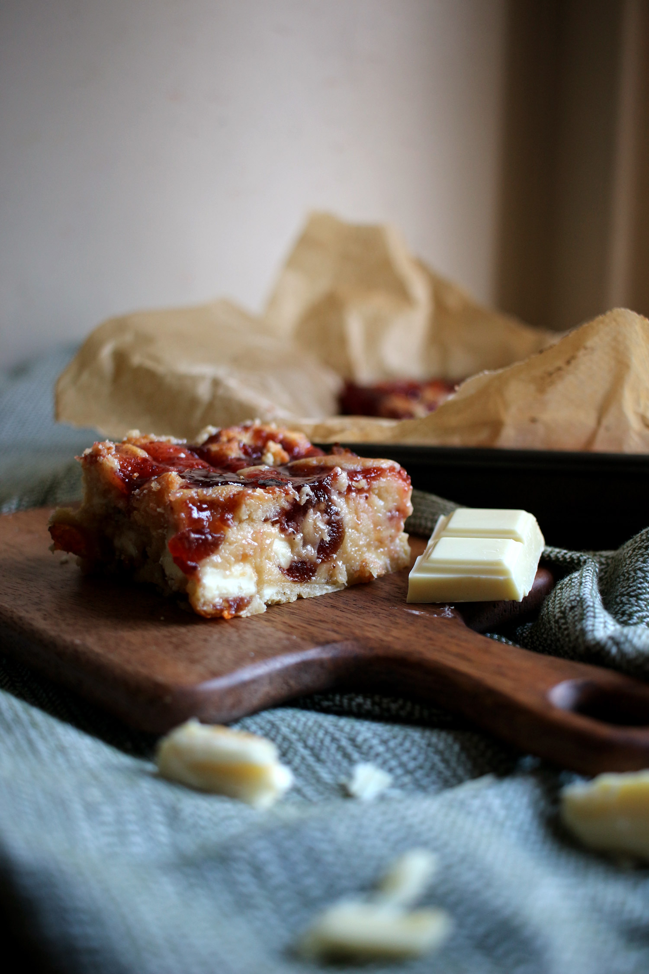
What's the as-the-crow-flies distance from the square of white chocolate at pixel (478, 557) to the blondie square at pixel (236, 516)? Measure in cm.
5.5 centimeters or so.
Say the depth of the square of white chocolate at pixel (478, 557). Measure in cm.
Somewhere near 30.2 centimeters.
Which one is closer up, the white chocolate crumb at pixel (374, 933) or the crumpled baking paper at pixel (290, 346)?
Should be the white chocolate crumb.
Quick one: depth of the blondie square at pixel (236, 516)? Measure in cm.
Close to 29.6 centimeters.
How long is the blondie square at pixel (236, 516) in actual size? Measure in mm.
I'd say 82 millimeters.
